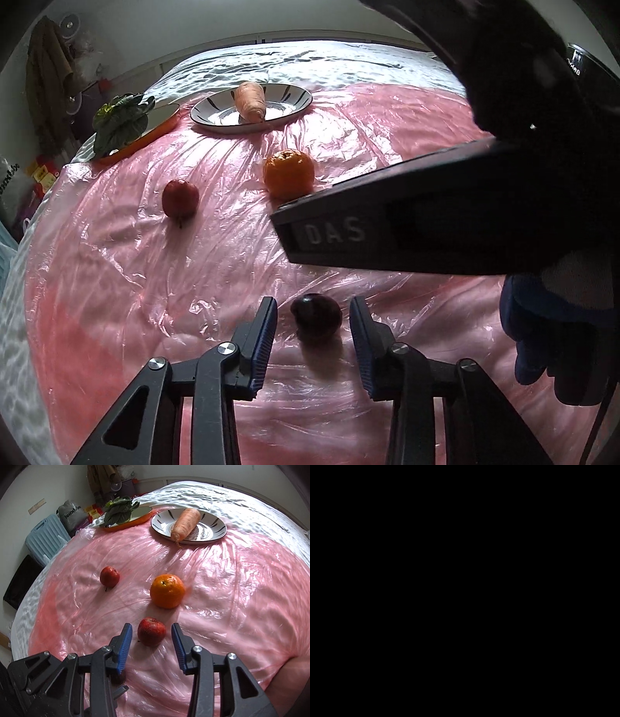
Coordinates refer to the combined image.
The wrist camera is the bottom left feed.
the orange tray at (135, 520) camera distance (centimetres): 27.5
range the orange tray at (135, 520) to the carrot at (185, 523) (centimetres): 14.8
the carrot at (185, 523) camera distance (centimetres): 19.7
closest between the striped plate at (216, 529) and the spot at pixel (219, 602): spot at pixel (219, 602)
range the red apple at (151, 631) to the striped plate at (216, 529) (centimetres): 29.1
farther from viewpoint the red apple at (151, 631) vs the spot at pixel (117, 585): spot at pixel (117, 585)
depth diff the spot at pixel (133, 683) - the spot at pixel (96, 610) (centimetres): -6.2
